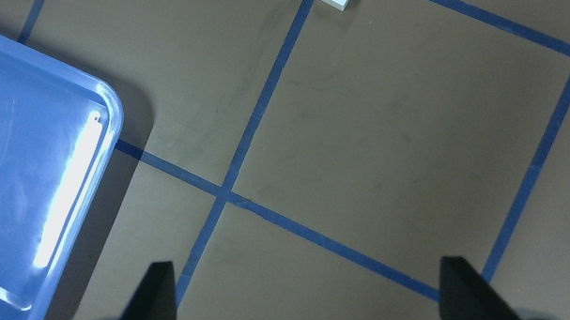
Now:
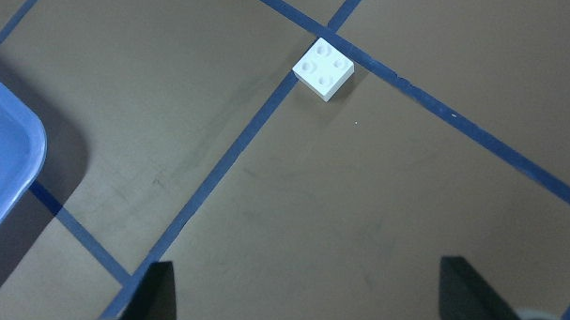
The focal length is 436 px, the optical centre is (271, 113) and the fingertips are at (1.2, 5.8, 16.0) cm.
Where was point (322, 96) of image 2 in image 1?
[340, 6]
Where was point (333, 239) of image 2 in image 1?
[373, 116]
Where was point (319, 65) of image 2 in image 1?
out of view
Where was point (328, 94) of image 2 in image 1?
[345, 3]
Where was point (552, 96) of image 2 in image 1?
out of view
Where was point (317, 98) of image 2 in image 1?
[333, 10]
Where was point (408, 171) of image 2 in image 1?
[419, 50]
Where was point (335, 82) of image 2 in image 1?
out of view
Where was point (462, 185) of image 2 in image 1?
[461, 50]
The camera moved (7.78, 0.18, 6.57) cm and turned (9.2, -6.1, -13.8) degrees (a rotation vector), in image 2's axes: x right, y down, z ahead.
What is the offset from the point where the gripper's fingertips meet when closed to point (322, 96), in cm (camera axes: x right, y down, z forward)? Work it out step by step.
Same point in image 1: (340, 6)
Lens distortion: small
Corrected for the turn = (340, 6) rotated by (-9.2, 6.1, 13.8) degrees = (402, 101)
Disparity in x = 402 - 322 = 80 px
Pixels from centre = 402 - 271 = 131 px
Depth = (focal length * move right - pixels from centre * move ahead) / disparity = (436 * 7.78 - 131 * 6.57) / 80 = (3392.08 - 860.67) / 80 = 2531.41 / 80 = 31.6 cm
Right of the camera = (x - centre x) * depth / focal length = (322 - 271) * 31.6 / 436 = 3.7 cm
Down from the camera = (y - centre y) * depth / focal length = (96 - 113) * 31.6 / 436 = -1.2 cm
From the fingertips = (right, down, depth) - fingertips = (3.7, -1.2, 31.6) - (1.2, 5.8, 16.0) = (2.5, -7.0, 15.6) cm
Between the fingers? no
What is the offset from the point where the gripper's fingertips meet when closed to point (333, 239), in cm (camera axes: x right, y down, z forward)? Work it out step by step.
Same point in image 1: (373, 116)
Lens distortion: small
Corrected for the turn = (373, 116) rotated by (-9.2, 6.1, 13.8) degrees = (413, 219)
Disparity in x = 413 - 333 = 80 px
Pixels from centre = 413 - 271 = 142 px
Depth = (focal length * move right - pixels from centre * move ahead) / disparity = (436 * 7.78 - 142 * 6.57) / 80 = (3392.08 - 932.94) / 80 = 2459.14 / 80 = 30.7 cm
Right of the camera = (x - centre x) * depth / focal length = (333 - 271) * 30.7 / 436 = 4.4 cm
Down from the camera = (y - centre y) * depth / focal length = (239 - 113) * 30.7 / 436 = 8.9 cm
From the fingertips = (right, down, depth) - fingertips = (4.4, 8.9, 30.7) - (1.2, 5.8, 16.0) = (3.2, 3.1, 14.7) cm
Between the fingers? no
